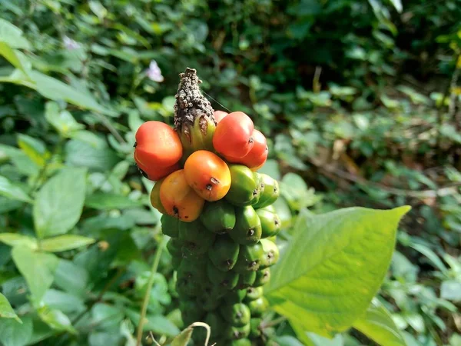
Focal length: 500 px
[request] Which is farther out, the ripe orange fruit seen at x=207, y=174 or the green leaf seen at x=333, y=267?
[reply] the green leaf
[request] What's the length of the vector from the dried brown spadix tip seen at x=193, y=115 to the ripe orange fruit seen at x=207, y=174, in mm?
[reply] 19 millimetres
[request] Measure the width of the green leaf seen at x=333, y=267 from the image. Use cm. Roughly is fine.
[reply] 4 centimetres
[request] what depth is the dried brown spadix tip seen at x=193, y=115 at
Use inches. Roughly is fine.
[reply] 6 inches
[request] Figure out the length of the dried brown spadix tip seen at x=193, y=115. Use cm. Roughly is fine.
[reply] 2 centimetres
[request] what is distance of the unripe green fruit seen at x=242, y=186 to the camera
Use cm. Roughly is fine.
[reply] 14 centimetres
